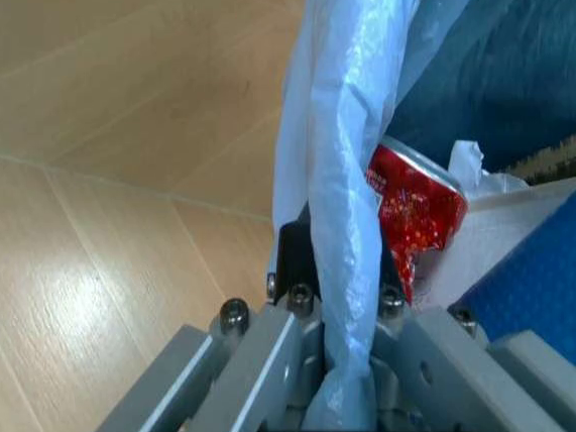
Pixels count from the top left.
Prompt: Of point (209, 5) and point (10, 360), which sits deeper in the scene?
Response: Point (209, 5)

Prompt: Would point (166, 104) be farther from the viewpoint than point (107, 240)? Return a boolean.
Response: True

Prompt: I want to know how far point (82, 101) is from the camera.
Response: 592 mm

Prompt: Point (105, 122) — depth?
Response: 593 mm

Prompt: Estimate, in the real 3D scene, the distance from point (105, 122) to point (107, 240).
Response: 164 mm

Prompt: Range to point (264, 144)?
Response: 669 mm

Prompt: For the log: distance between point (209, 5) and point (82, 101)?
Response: 297 mm

